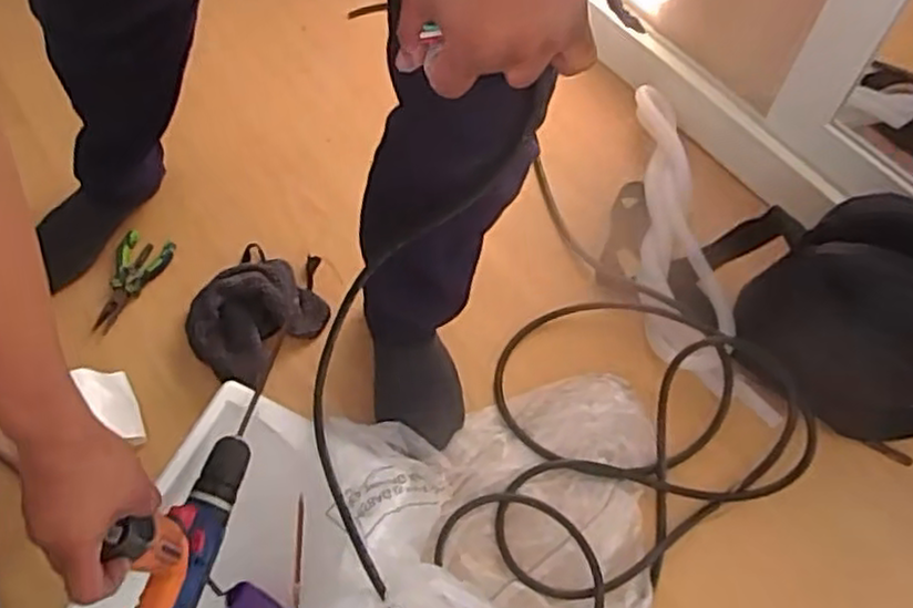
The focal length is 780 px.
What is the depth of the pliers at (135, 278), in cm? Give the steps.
Edges: (135, 230), (106, 331)
Physical size across the view ≈ 14.4 cm
Apparent size = √((135 − 106)² + (331 − 230)²) = 105 px
Distance from the camera = focal length × physical size ÷ apparent size = 780 × 14.4 ÷ 105 = 107.0 cm
